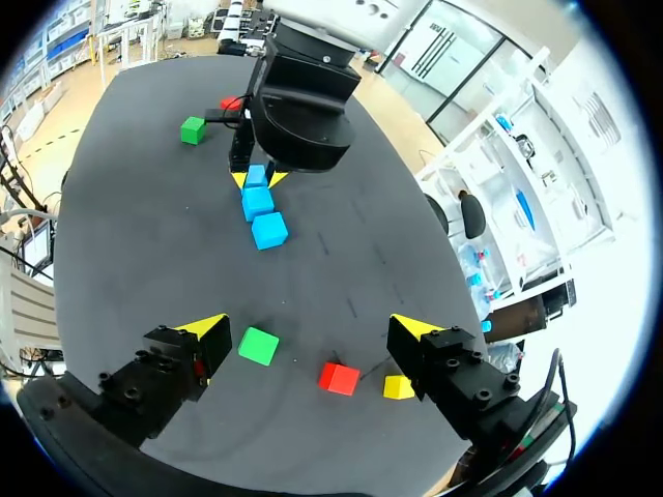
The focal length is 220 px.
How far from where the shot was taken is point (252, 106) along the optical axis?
128mm

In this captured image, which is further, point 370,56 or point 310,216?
point 370,56

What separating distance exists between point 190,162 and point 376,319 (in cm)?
33.7

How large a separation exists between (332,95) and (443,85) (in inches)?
137.85

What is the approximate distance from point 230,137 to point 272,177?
133 millimetres

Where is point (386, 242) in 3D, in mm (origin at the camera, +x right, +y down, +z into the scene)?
(110, 2, 334)

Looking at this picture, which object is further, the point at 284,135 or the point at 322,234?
the point at 322,234

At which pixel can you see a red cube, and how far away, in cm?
[339, 378], 19.1 cm

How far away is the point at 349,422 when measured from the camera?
0.198 m

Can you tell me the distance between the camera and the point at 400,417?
0.720ft

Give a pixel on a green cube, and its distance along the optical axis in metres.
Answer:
[257,345], 0.179 metres

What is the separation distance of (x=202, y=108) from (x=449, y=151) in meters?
1.491

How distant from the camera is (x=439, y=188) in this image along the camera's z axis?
1379 mm

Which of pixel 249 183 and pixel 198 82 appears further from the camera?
pixel 198 82

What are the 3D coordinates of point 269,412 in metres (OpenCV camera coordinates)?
(-0.050, 0.183, 0.176)

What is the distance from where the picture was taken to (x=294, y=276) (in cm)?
25.3

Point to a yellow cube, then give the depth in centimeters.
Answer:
[399, 386], 21.2 centimeters

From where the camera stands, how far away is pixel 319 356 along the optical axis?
0.224 m

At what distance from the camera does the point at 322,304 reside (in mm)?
252

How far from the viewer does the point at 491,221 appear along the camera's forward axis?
1.057 metres
